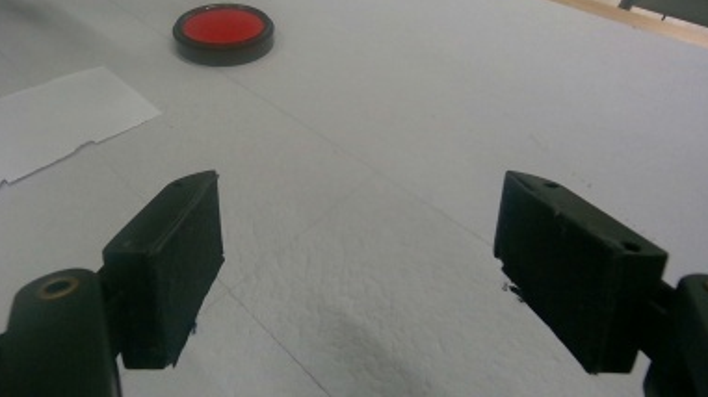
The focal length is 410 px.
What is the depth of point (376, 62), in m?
0.28
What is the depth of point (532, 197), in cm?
8.5
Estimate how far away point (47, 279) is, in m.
0.06
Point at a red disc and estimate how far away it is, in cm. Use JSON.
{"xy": [220, 26], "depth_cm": 27.9}
